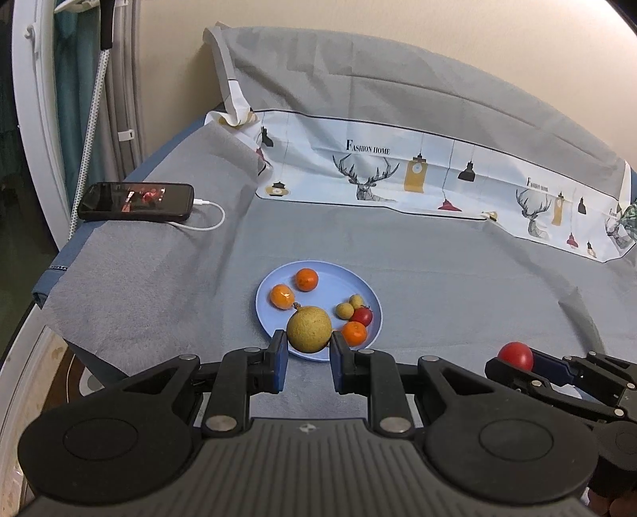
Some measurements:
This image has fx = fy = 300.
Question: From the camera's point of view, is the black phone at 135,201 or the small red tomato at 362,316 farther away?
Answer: the small red tomato

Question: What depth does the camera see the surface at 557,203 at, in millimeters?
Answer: Depth: 770mm.

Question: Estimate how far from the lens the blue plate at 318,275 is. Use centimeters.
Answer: About 51.5cm.

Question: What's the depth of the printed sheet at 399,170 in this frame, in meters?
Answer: 0.778m from the camera.

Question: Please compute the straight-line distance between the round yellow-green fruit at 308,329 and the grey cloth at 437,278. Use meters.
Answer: Estimated: 0.506m.

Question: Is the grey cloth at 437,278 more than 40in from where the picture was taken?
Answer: no

